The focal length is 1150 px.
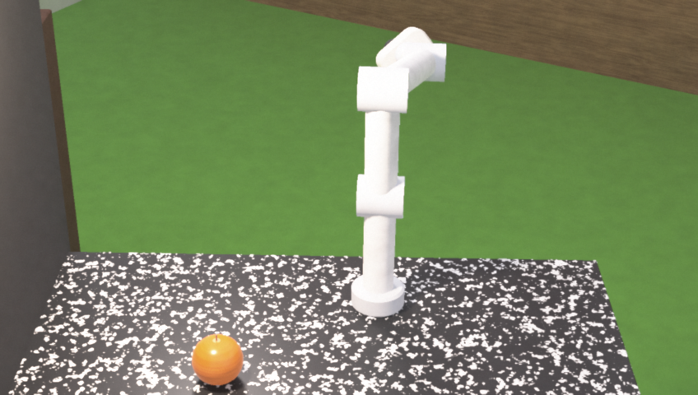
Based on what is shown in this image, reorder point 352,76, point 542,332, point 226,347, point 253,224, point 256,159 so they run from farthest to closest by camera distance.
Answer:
point 352,76 → point 256,159 → point 253,224 → point 542,332 → point 226,347

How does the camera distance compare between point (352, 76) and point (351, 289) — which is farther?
point (352, 76)

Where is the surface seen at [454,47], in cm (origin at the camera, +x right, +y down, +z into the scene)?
(45.7, -64.9, 494.5)

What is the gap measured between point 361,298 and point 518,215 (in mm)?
1954

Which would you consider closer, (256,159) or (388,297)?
(388,297)

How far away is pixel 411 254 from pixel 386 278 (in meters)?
1.674

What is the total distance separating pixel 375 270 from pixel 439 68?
0.372 meters

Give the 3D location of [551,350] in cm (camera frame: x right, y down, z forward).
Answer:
(31.0, 23.3, 174.9)

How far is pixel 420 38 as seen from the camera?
6.772ft

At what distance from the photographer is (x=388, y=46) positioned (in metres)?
2.081

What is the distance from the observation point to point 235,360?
64.48 inches

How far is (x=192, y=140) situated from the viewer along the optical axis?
4.130 meters

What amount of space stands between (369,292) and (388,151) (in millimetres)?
261

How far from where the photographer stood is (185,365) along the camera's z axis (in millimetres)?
1704

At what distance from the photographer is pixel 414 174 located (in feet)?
12.861

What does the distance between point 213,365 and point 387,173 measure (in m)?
0.378

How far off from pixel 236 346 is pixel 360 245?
1.874 metres

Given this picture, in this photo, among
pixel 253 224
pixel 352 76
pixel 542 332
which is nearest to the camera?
pixel 542 332

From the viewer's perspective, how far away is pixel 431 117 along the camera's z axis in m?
4.325

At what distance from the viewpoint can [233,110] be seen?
4354mm

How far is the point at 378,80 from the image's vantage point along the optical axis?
1.611m

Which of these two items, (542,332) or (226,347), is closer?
(226,347)

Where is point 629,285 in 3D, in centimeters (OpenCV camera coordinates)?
(81.7, 25.8, 333.7)
